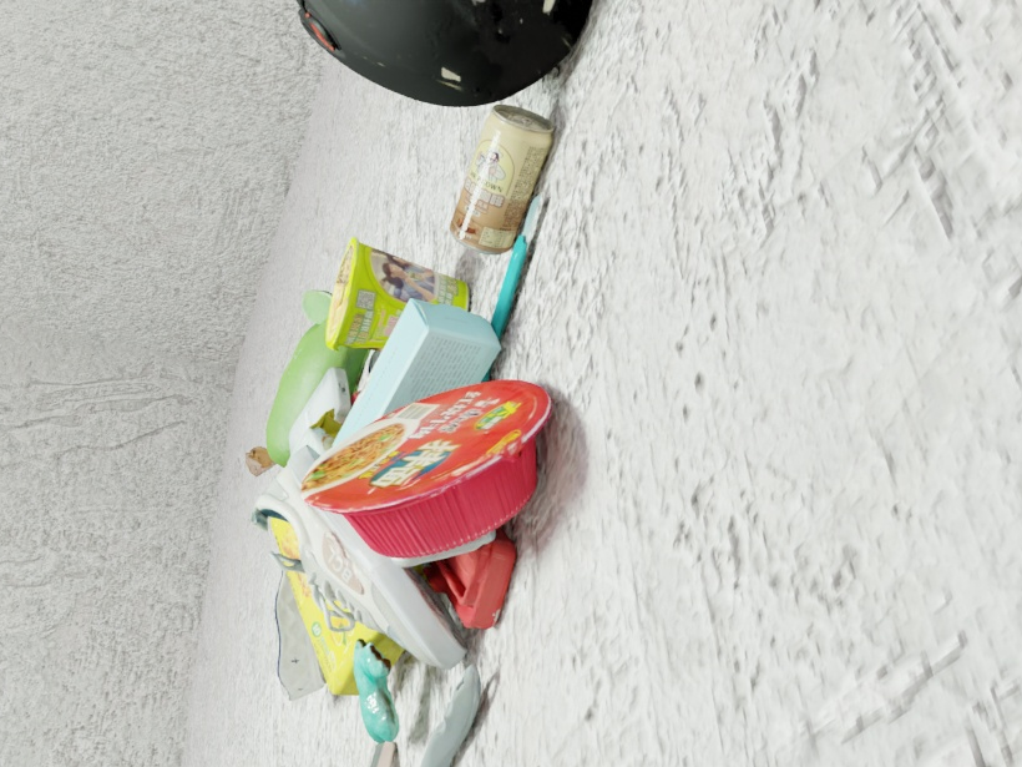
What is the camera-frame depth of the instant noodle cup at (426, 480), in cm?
83.3
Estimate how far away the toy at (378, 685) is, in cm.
97.7
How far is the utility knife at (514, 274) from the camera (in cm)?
97.0
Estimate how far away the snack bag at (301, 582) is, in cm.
109.1
